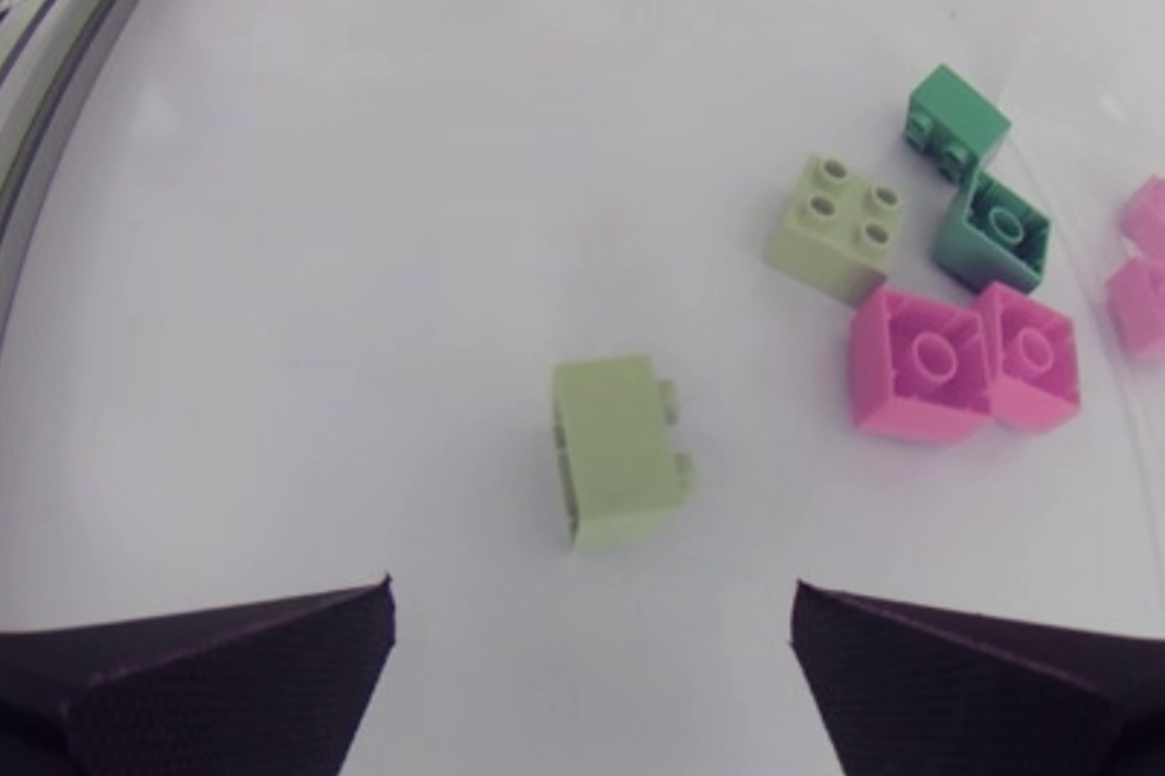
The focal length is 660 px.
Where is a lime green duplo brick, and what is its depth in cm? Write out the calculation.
Pixel: (617, 405)
Endpoints: (558, 459), (667, 444)
Size in the image = √((667 − 558)² + (459 − 444)²) = 110 px
Real size ≈ 2.0 cm
Distance from the camera = focal length × real size / size in the image = 660 × 2.0 / 110 = 12.0 cm
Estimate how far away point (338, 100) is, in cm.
18.8
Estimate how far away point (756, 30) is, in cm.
22.0
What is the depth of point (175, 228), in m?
0.166
